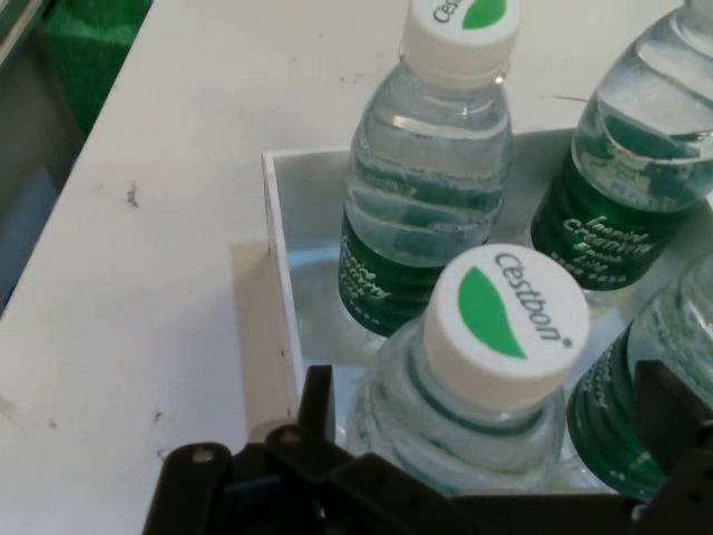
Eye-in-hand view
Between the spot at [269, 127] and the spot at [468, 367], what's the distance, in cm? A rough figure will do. 33
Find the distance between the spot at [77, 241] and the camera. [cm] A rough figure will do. 37
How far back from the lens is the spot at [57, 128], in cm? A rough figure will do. 82
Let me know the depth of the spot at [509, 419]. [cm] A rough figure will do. 15
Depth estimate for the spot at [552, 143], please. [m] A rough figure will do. 0.33
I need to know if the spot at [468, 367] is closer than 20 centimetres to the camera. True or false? True
